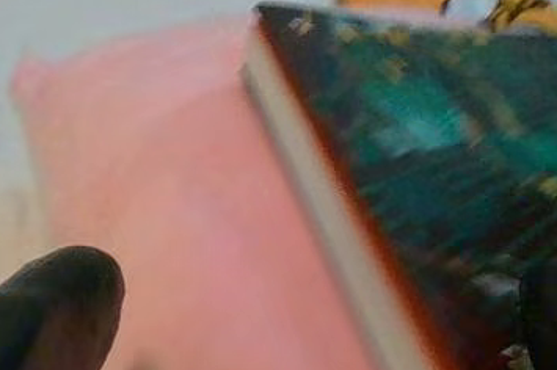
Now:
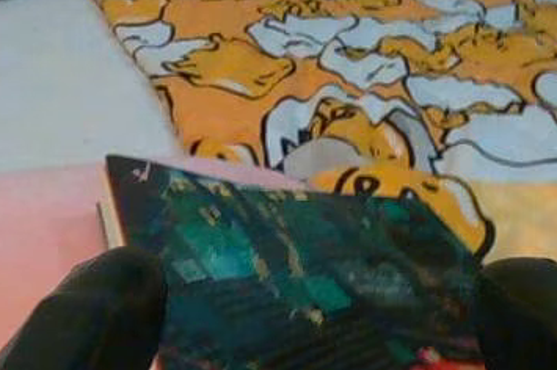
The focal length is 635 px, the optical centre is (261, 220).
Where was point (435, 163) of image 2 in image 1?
out of view
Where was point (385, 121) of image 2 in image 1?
out of view
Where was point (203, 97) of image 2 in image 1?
out of view
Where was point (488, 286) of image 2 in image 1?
on the gripper
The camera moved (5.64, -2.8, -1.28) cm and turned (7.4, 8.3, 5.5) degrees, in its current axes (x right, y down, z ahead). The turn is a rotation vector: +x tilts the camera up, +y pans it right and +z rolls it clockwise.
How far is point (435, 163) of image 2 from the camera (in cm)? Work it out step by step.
Match in image 1: out of view, so can't triangulate
Estimated depth ≈ 54.0 cm
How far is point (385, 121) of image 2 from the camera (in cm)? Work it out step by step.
Match in image 1: out of view, so can't triangulate
Estimated depth ≈ 58.8 cm
